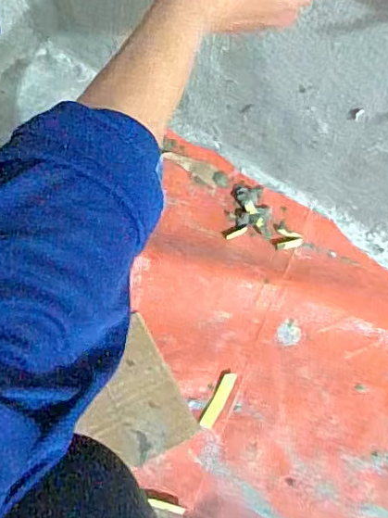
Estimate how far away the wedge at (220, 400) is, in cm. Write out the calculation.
Opposite edges: (232, 372), (203, 428)
Real size ≈ 6.7 cm
Size in pixels = √((232 − 203)² + (428 − 372)²) = 63 px
Focal length ≈ 540 px
Distance = focal length × real size / size in pixels = 540 × 6.7 / 63 = 57.4 cm
